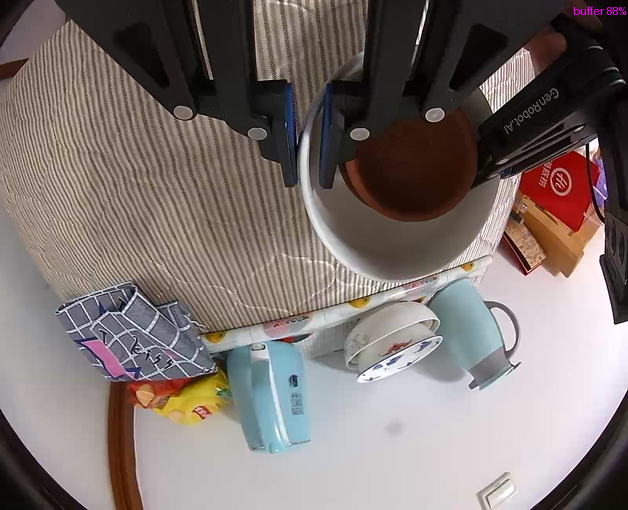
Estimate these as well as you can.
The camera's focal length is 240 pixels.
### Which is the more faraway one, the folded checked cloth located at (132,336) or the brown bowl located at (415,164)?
It would be the folded checked cloth.

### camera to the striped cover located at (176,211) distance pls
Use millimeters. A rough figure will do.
234 mm from the camera.

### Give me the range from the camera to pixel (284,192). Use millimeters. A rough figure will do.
Depth: 252 mm.

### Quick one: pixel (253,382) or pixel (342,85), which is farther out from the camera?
My answer is pixel (253,382).

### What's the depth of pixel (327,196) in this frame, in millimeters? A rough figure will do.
Somewhere near 123 mm.

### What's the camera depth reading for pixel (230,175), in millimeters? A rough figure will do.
Depth: 227 mm.

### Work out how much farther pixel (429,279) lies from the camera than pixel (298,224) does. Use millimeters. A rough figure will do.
Close to 121 mm.

